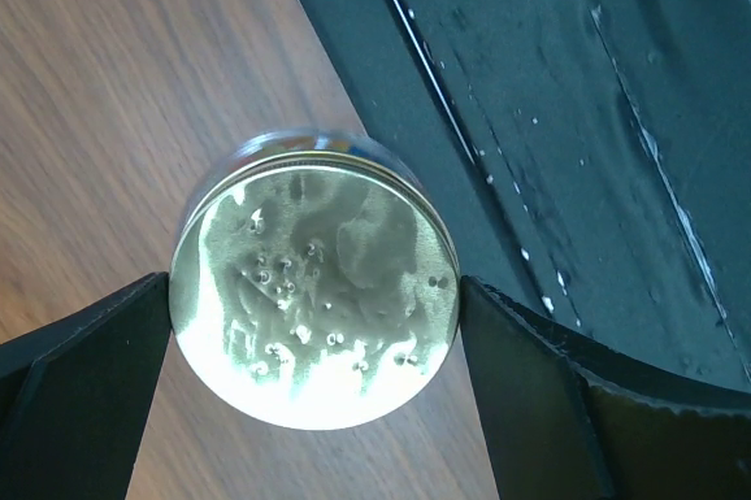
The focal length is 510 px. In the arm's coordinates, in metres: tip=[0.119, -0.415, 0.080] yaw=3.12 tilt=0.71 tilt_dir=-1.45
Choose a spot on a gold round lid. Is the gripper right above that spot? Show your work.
Gold round lid: at (316, 273)
Going straight down, the gripper lands at: (315, 286)
Offset right in the picture ≈ 0.003 m
Offset up in the picture ≈ 0.009 m
Picture right, in the arm's axes = (cos(yaw), sin(yaw)) = (cos(3.12), sin(3.12)) = (-1.000, 0.022)
Picture up, in the arm's axes = (-sin(yaw), cos(yaw)) = (-0.022, -1.000)
Move = offset right × picture right + offset up × picture up = 0.003 × (-1.000, 0.022) + 0.009 × (-0.022, -1.000) = (-0.003, -0.009) m
Target = tip + move = (0.119, -0.415) + (-0.003, -0.009) = (0.116, -0.424) m
Distance to move = √((-0.003)² + (-0.009)²) = 0.009 m
Lined up (within 0.02 m)? 0.009 < 0.02, so yes
